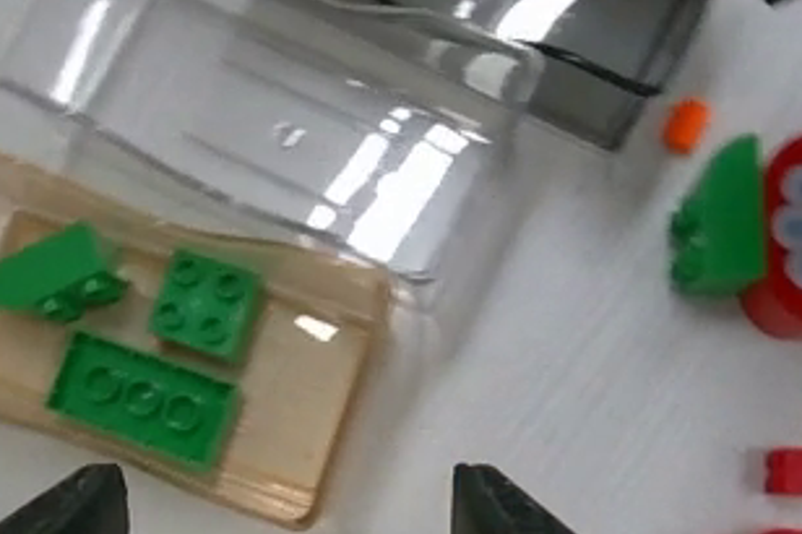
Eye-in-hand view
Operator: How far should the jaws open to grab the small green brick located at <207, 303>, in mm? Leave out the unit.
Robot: 35
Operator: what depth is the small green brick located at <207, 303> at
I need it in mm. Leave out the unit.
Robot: 352
